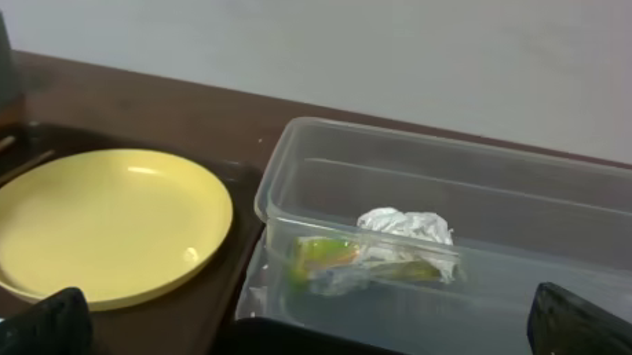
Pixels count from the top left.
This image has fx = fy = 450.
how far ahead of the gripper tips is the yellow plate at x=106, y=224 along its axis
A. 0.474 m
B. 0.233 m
B
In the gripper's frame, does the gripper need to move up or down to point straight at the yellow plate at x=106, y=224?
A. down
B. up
A
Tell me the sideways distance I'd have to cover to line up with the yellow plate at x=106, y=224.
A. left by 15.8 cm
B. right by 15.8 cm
A
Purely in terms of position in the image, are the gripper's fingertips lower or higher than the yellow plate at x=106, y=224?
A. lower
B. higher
A
